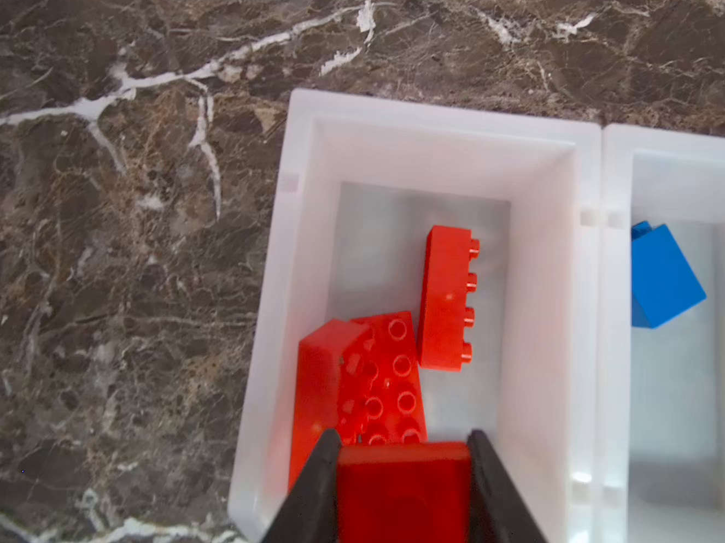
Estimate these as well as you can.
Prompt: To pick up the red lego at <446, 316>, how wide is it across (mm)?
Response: 21 mm

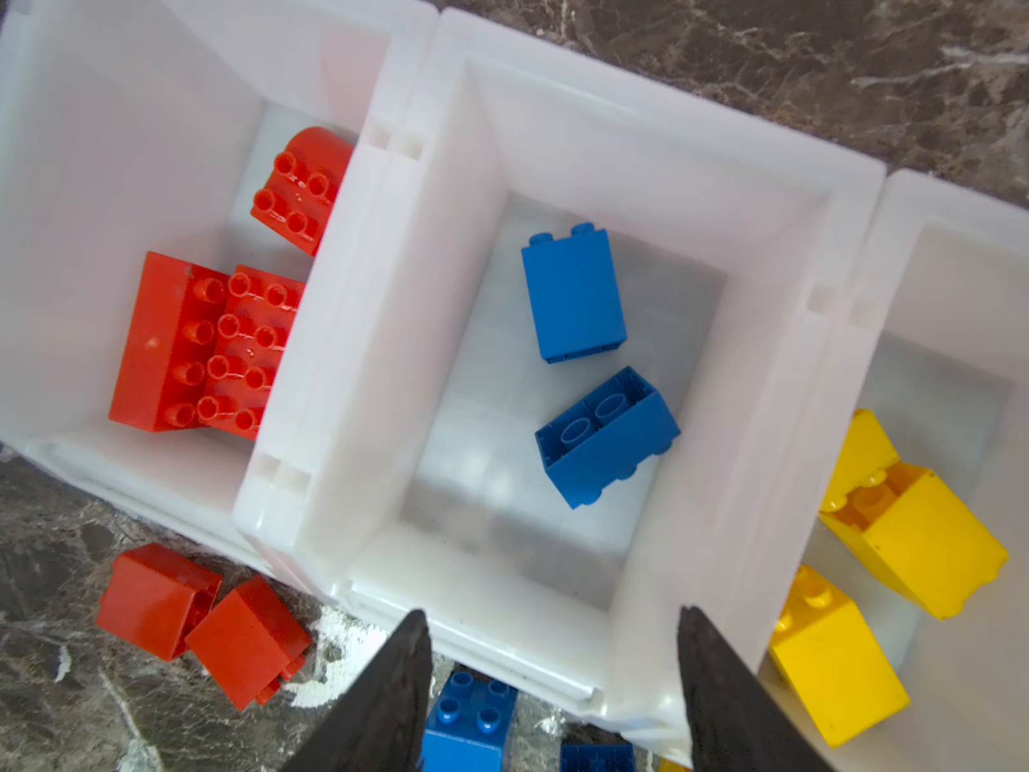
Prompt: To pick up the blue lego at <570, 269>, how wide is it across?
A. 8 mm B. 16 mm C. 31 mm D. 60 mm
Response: C

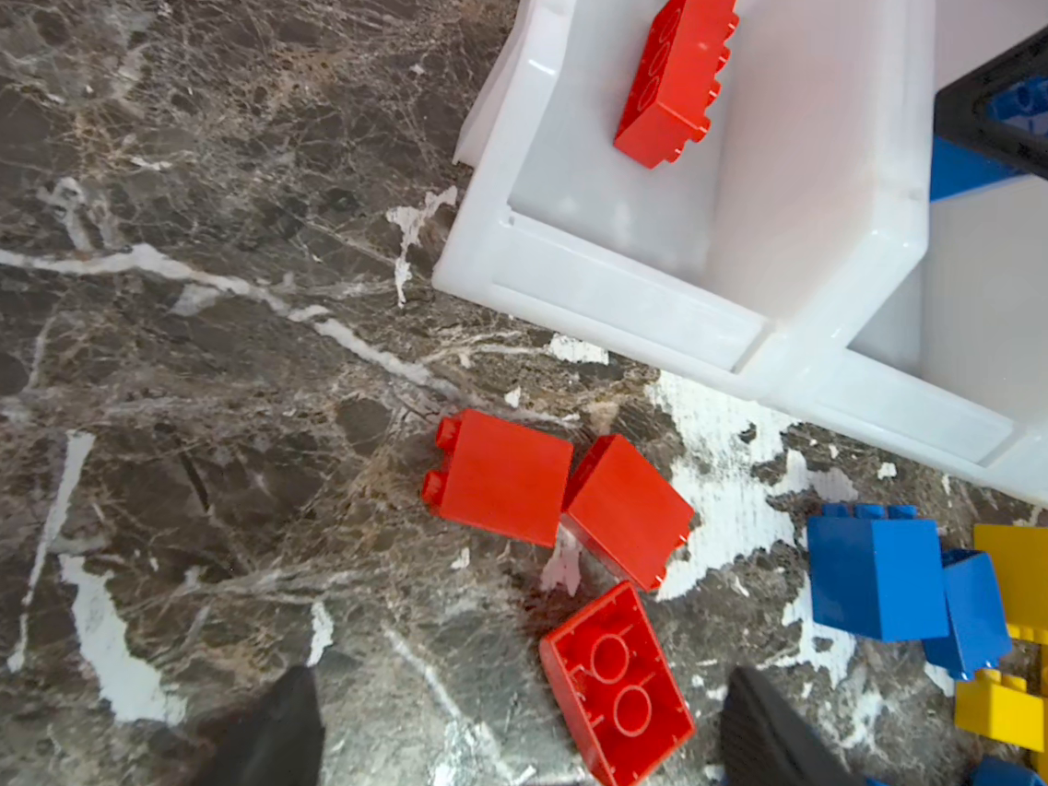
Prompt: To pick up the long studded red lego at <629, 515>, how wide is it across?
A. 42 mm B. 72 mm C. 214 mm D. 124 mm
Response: A

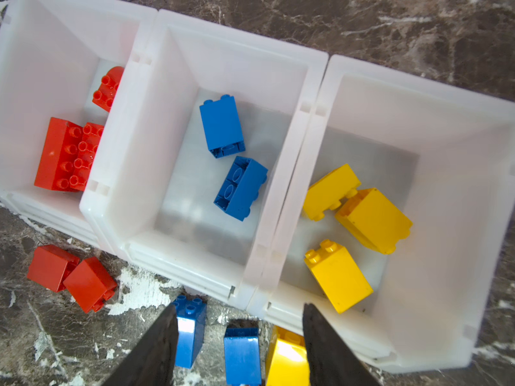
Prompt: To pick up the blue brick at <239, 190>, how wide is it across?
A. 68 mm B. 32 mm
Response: B

